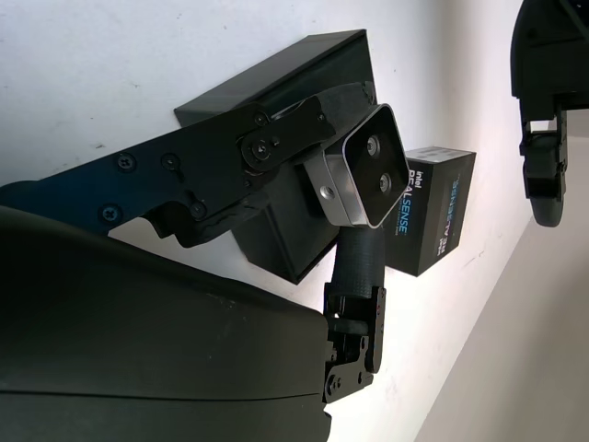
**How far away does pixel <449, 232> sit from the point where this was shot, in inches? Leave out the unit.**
12.5

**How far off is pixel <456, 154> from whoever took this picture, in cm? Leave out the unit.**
30.1

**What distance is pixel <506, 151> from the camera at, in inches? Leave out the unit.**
20.5

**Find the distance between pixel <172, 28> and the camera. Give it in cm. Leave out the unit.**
13.8

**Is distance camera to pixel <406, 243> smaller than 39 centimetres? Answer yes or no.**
Yes

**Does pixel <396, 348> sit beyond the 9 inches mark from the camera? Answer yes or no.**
Yes

